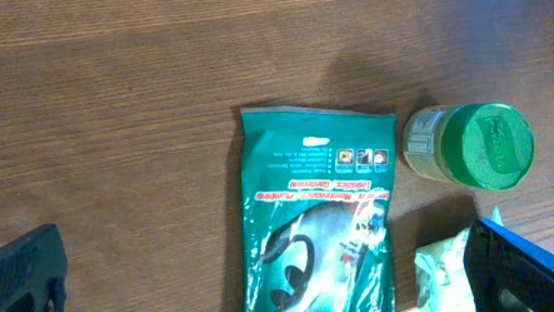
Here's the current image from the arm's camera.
<question>What is the distance that the fingertips are from the green-lidded jar?
[A] 508 millimetres [B] 253 millimetres</question>
<answer>[B]</answer>
<question>How far does the arm still need to advance before the fingertips are even with the packet at pixel (318, 154)?
[A] 151 millimetres [B] 215 millimetres [C] 107 millimetres</question>
<answer>[B]</answer>
<question>Operator question: is the packet at pixel (318, 154) on the right of the gripper?
[A] Yes [B] No</question>
<answer>[A]</answer>
